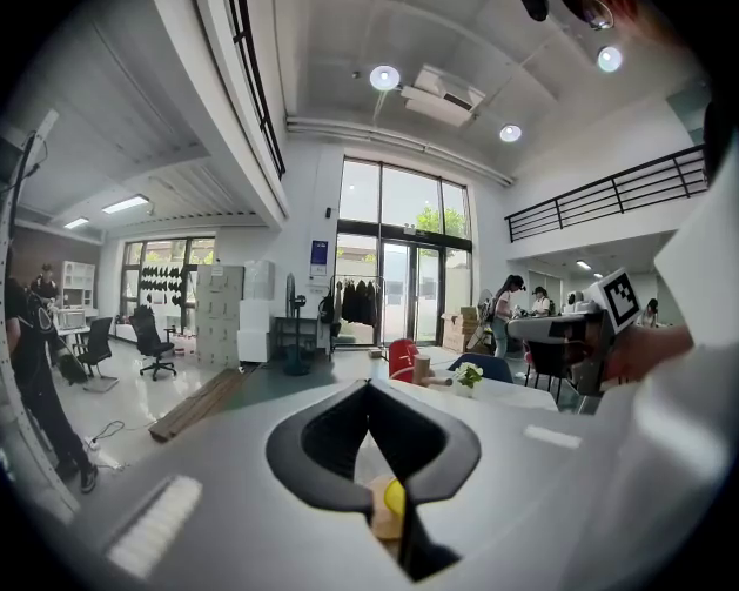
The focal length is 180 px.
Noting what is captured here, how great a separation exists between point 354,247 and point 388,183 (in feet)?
6.213

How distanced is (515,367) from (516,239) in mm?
3700

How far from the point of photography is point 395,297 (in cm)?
393.2

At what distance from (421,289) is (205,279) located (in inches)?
171.01

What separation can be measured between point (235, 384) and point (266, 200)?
2.558 m

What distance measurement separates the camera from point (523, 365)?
2.633m

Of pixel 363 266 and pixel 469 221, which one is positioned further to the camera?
pixel 469 221

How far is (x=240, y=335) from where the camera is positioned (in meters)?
2.429

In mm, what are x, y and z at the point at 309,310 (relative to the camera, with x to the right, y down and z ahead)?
(-1110, 285, 3177)

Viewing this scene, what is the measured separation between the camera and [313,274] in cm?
319.5

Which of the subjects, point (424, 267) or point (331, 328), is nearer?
point (331, 328)

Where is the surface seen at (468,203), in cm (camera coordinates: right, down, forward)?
(282.9, -261.8, 436.1)

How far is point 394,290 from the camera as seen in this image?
3924 mm

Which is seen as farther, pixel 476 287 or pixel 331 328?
pixel 476 287

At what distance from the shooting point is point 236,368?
2.392 meters

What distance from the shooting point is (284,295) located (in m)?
3.077

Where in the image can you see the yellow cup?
(396, 496)

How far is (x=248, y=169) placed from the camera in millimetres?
1428

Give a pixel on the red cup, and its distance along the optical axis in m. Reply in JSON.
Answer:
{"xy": [401, 358], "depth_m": 0.269}
